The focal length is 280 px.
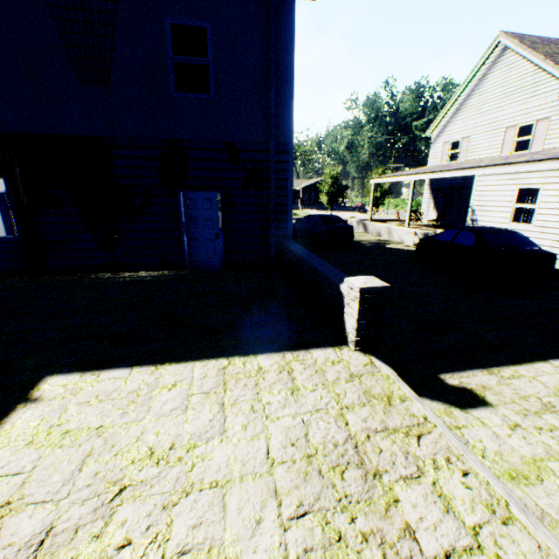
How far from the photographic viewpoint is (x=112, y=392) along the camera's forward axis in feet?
10.2

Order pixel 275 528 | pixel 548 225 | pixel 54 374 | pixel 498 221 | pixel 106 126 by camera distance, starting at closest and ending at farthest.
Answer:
pixel 275 528
pixel 54 374
pixel 106 126
pixel 548 225
pixel 498 221

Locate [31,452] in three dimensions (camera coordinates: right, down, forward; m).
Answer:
(-2.12, 1.48, 2.39)

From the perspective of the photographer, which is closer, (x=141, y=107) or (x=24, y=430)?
(x=24, y=430)

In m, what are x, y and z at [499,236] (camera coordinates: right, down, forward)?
(6.65, -1.31, 8.46)

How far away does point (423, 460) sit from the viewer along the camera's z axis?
2.34m

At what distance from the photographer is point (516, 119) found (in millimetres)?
16062

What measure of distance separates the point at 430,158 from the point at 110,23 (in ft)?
76.9

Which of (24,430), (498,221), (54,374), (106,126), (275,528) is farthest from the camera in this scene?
(498,221)

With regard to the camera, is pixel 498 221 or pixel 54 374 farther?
pixel 498 221

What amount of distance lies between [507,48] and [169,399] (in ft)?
80.9

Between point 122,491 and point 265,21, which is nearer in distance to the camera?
point 122,491

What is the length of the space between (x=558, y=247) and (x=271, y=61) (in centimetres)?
1157

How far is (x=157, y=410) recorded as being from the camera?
2871mm

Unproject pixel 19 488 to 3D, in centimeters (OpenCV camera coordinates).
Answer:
(-195, 157, 210)

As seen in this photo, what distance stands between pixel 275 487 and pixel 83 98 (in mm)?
8732

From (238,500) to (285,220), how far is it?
7.21 m

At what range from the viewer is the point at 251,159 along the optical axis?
25.3ft

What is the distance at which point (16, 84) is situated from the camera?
632cm

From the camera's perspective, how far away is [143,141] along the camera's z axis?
711cm

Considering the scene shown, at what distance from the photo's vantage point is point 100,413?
2822 mm

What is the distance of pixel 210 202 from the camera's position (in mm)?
7363

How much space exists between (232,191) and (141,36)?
3.96m
